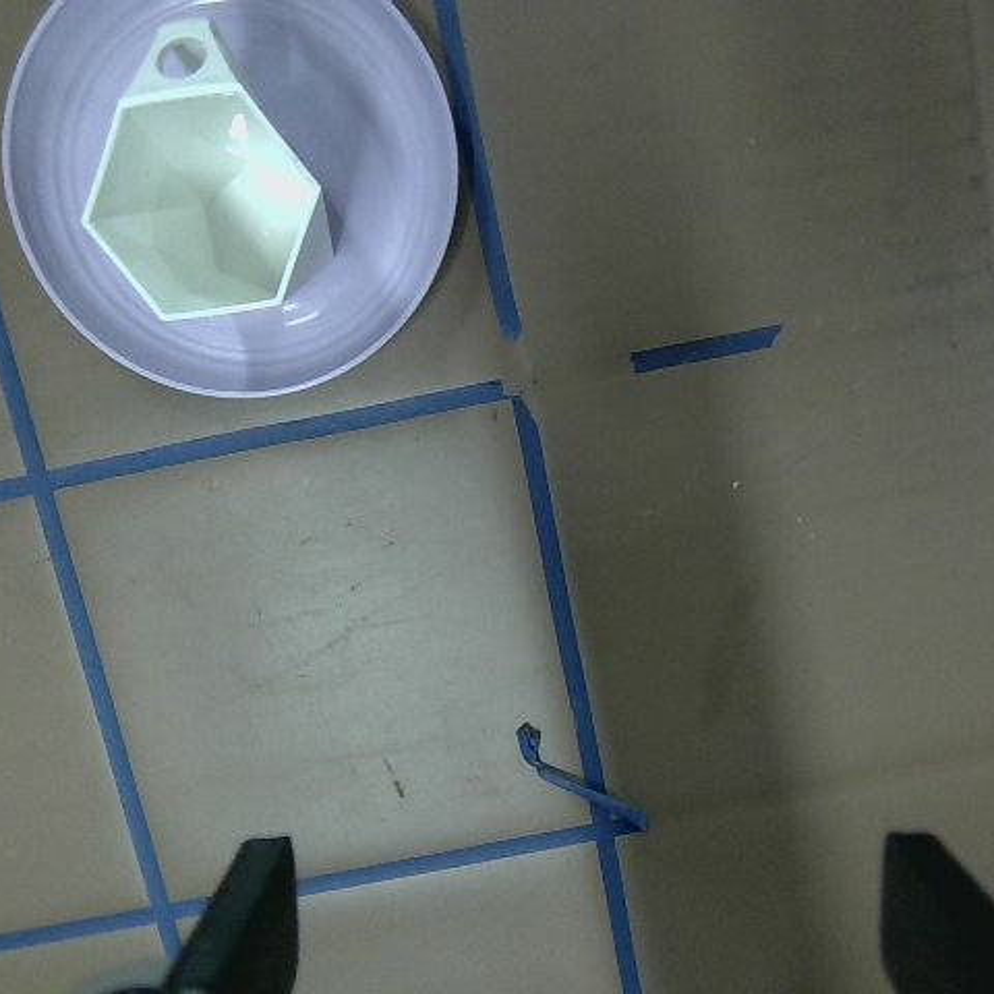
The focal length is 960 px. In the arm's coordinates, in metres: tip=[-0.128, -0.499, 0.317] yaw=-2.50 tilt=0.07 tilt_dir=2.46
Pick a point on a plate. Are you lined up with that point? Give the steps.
Plate: pixel (340, 77)
Where the gripper would land: (532, 502)
Error right in the image ~ -0.086 m
Error up in the image ~ 0.199 m
Image right, in the arm's axes = (cos(yaw), sin(yaw)) = (cos(-2.50), sin(-2.50)) = (-0.801, -0.598)
Image up, in the arm's axes = (-sin(yaw), cos(yaw)) = (0.598, -0.801)
Move = error right * image right + error up * image up = -0.086 * (-0.801, -0.598) + 0.199 * (0.598, -0.801) = (0.188, -0.108) m
Goal = tip + move = (-0.128, -0.499) + (0.188, -0.108) = (0.060, -0.607) m
Distance to move = sqrt(0.188**2 + (-0.108)**2) = 0.217 m
Lined up (within 0.02 m)? 0.217 >= 0.02, so no
